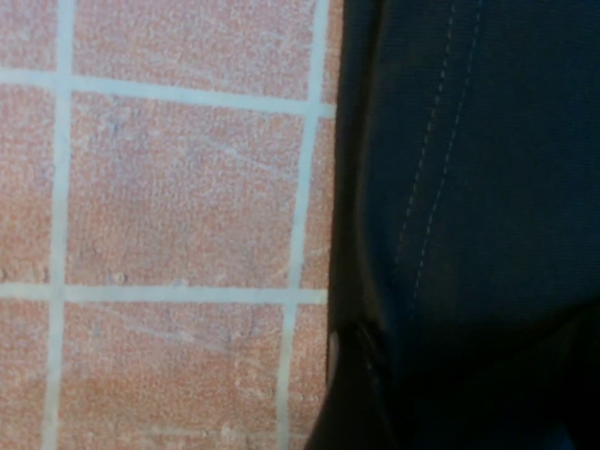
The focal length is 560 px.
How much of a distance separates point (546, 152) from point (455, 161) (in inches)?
0.79

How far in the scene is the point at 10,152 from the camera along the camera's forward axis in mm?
102

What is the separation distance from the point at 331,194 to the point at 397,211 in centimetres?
1.4

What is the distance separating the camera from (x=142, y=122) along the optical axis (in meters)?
0.11

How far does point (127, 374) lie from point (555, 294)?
9.3cm

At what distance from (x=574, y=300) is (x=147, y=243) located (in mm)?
92

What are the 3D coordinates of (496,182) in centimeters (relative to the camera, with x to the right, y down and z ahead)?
(4.1, -0.9, 12.3)

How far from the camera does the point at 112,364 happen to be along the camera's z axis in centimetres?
11.4

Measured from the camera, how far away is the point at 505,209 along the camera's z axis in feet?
0.40

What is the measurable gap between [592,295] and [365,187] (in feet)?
0.19

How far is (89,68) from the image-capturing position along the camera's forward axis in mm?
104

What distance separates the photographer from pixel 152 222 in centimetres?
11.2

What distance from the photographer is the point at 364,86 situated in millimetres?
116

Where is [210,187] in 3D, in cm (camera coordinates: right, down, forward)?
(-1.8, -0.8, 11.4)

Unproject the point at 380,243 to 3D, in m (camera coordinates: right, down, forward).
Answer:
(0.017, 0.004, 0.119)

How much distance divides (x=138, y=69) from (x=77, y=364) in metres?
0.06

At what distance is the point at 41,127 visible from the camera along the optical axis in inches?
4.06

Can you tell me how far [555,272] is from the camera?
0.412 feet
